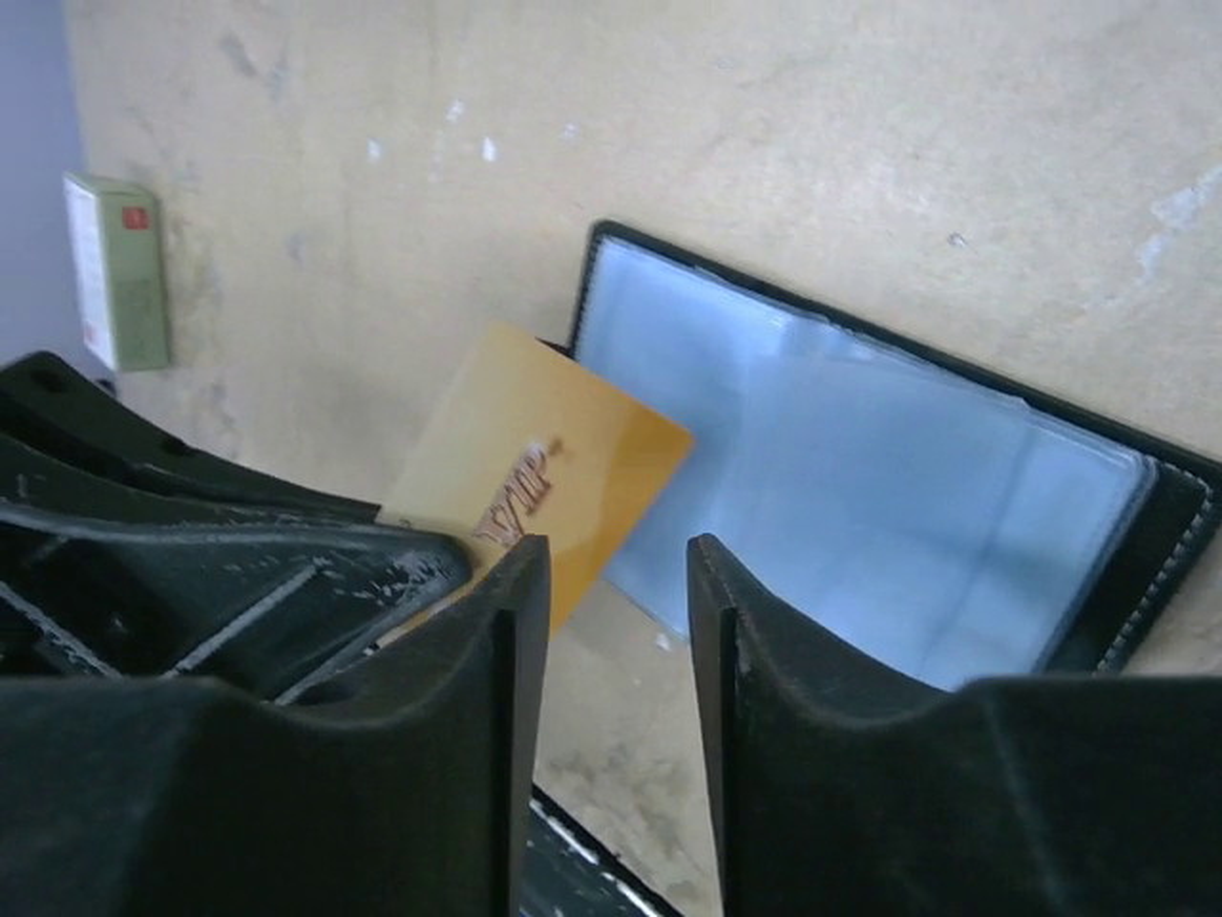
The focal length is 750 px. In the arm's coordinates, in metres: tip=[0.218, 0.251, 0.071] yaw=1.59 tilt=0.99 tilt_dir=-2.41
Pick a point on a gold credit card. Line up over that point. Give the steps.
Gold credit card: pixel (531, 447)
Spot straight below the gripper: (760, 502)
Gap right in the image ≈ -0.033 m
Gap up in the image ≈ 0.016 m
Image right, in the arm's axes = (cos(yaw), sin(yaw)) = (cos(1.59), sin(1.59)) = (-0.019, 1.000)
Image up, in the arm's axes = (-sin(yaw), cos(yaw)) = (-1.000, -0.019)
Move = gap right · image right + gap up · image up = -0.033 · (-0.019, 1.000) + 0.016 · (-1.000, -0.019) = (-0.015, -0.033) m
Target = tip + move = (0.218, 0.251) + (-0.015, -0.033) = (0.203, 0.218) m
Length of the move = √((-0.015)² + (-0.033)²) = 0.036 m
Lined up to begin with (within 0.02 m)? 0.036 ≥ 0.02, so no
